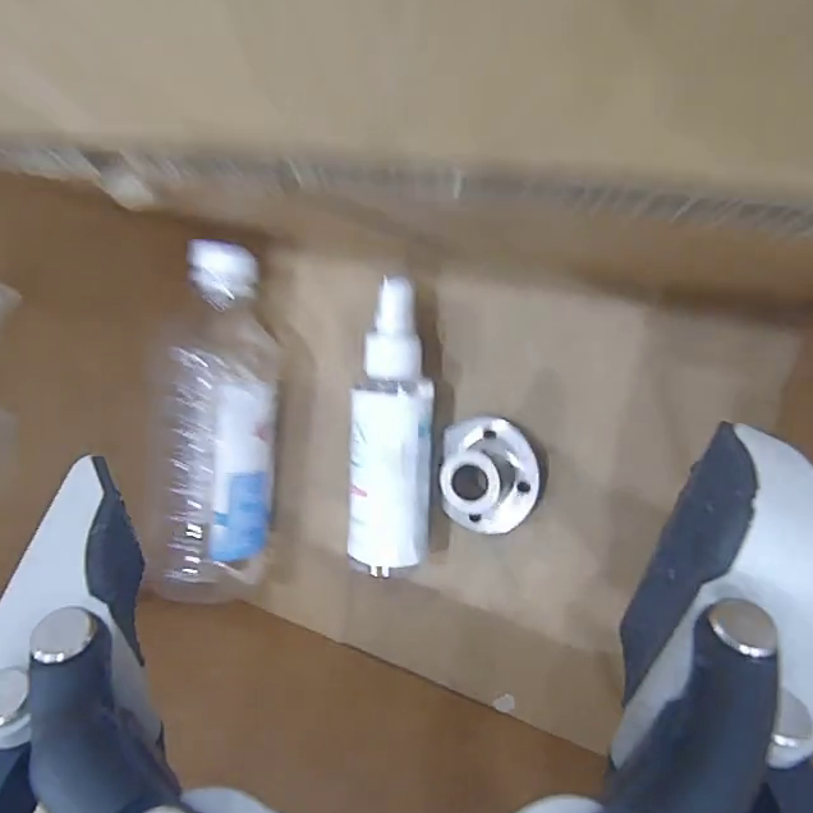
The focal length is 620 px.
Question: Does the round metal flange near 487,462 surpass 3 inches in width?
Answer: Nope

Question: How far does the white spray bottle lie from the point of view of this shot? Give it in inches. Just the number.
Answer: 10.9

